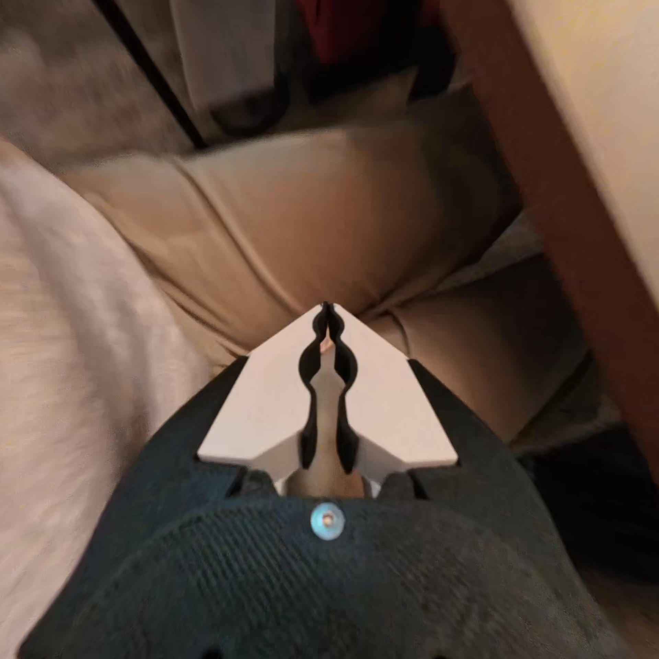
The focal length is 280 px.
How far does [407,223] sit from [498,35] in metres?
0.10

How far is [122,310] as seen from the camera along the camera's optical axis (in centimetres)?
14.3

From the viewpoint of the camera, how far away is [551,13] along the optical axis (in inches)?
3.85

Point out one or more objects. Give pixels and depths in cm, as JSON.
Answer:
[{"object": "pale fleece sleeve", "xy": [64, 321], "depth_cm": 10.8}]

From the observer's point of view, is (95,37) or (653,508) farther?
(95,37)

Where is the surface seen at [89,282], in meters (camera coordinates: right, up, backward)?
(-0.116, 0.023, -0.133)

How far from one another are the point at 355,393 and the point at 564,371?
0.775 ft

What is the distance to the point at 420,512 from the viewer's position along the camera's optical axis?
5.1 cm

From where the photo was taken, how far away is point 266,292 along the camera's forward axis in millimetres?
194

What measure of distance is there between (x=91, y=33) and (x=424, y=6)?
3.279ft

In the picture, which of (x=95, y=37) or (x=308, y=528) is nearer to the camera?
(x=308, y=528)

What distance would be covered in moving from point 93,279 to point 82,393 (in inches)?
2.49

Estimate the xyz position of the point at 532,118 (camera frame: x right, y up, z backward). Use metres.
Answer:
(0.078, 0.081, -0.106)

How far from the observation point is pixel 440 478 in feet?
0.20

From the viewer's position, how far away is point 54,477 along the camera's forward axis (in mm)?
88

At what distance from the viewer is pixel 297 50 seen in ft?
2.67

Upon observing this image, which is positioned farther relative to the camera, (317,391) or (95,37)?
(95,37)

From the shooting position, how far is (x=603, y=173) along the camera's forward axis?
94mm
